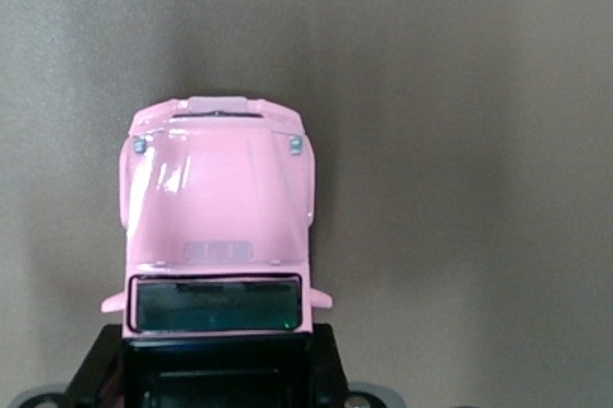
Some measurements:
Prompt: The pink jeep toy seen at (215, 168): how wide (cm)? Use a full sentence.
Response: The pink jeep toy seen at (215, 168) measures 4.8 cm across.

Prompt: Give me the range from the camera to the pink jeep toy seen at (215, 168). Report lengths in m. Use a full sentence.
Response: Along the camera's viewing axis, the pink jeep toy seen at (215, 168) is 0.142 m out.

